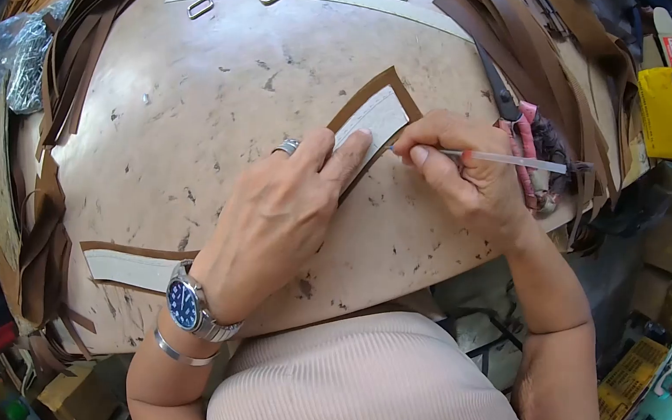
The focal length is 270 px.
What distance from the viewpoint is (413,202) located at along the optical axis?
205 mm

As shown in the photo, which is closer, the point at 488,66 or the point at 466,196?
the point at 466,196

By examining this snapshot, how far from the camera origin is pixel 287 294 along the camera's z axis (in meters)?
0.21

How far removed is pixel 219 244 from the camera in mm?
141

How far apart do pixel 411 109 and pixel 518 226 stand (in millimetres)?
117

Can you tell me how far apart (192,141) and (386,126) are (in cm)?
15.4

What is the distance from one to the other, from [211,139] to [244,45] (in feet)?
0.27

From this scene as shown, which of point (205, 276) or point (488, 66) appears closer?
point (205, 276)

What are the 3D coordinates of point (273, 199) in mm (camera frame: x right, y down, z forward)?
(-33, -6, 138)

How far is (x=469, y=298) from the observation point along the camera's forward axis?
3.379ft

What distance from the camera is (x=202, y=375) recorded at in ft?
0.54

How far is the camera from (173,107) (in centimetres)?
18.2

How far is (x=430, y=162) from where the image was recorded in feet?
0.48

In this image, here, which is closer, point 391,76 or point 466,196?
point 466,196

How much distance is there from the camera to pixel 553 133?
0.18m

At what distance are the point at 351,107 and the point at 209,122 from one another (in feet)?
0.37

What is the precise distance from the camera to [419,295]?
33.0cm

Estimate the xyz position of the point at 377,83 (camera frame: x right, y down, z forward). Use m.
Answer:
(0.030, -0.097, 0.187)

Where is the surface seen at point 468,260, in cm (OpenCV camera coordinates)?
(11.7, 4.5, 21.4)

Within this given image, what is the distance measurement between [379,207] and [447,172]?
7.4cm

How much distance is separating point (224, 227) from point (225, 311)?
0.158 ft
